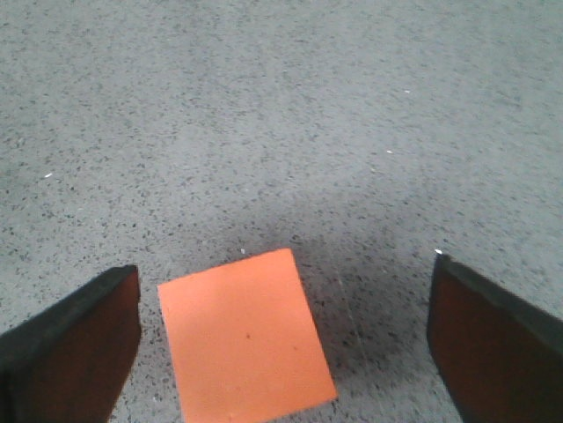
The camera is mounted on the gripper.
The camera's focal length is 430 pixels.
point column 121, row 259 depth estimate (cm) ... 24.6
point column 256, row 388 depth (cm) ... 16.6
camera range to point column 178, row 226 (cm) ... 25.7
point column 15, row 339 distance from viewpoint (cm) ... 6.9
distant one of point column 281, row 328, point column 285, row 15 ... point column 285, row 15
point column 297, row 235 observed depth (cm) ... 25.9
